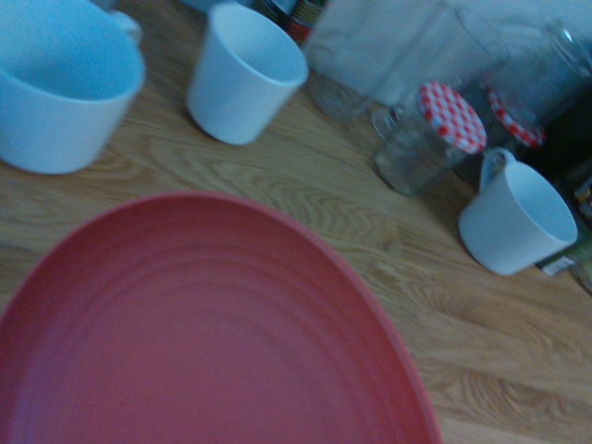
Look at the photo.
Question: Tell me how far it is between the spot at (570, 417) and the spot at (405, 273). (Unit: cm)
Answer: 20.0 centimetres

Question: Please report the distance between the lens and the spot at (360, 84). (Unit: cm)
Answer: 68.2 centimetres

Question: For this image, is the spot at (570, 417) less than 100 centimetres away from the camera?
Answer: yep

